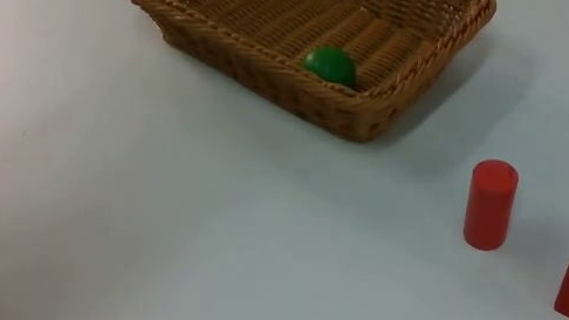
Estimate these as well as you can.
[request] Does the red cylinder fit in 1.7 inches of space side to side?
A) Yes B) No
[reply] A
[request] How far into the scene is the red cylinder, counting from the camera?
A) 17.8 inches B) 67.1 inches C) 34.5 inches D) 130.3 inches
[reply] A
